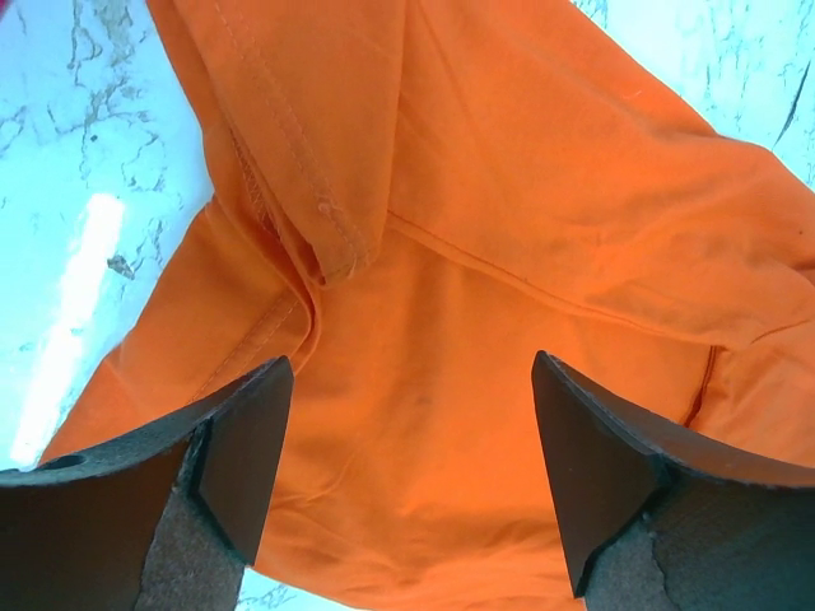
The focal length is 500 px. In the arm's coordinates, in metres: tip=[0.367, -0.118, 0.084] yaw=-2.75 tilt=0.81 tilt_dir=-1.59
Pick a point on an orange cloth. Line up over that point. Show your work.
Orange cloth: pixel (462, 190)
Spot straight below the gripper: (349, 329)
Gap right in the image ≈ 0.050 m
Gap up in the image ≈ 0.058 m
Image right, in the arm's axes = (cos(yaw), sin(yaw)) = (cos(-2.75), sin(-2.75)) = (-0.924, -0.382)
Image up, in the arm's axes = (-sin(yaw), cos(yaw)) = (0.382, -0.924)
Move = gap right · image right + gap up · image up = 0.050 · (-0.924, -0.382) + 0.058 · (0.382, -0.924) = (-0.024, -0.073) m
New position = tip + move = (0.367, -0.118) + (-0.024, -0.073) = (0.343, -0.191) m
Length of the move = √((-0.024)² + (-0.073)²) = 0.077 m
Lined up already (within 0.02 m)? 0.077 ≥ 0.02, so no
